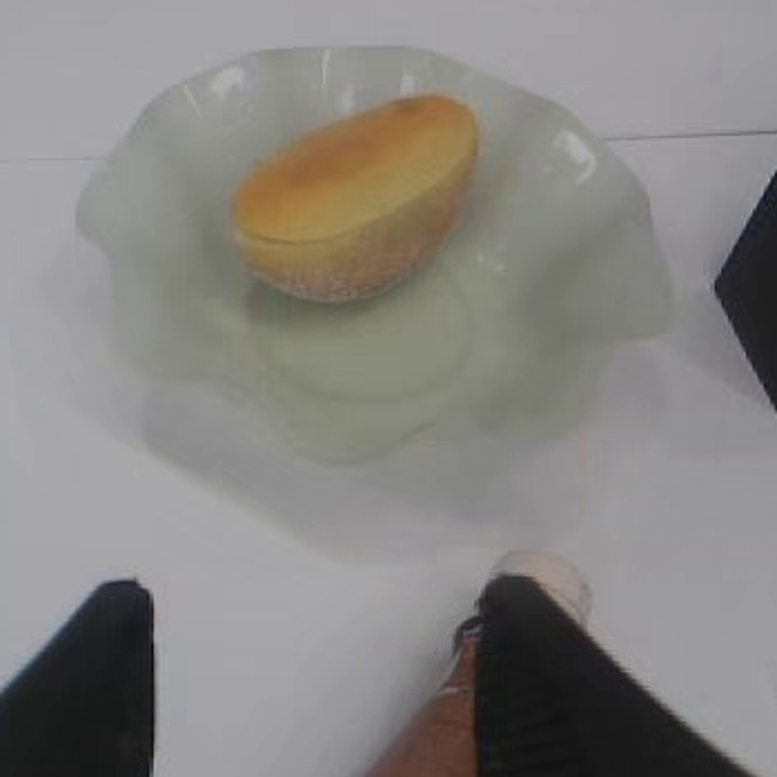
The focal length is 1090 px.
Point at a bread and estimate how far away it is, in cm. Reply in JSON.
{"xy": [350, 205], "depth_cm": 40.1}
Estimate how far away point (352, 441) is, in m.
0.40
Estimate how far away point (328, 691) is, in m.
0.35
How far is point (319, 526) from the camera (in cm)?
38.5
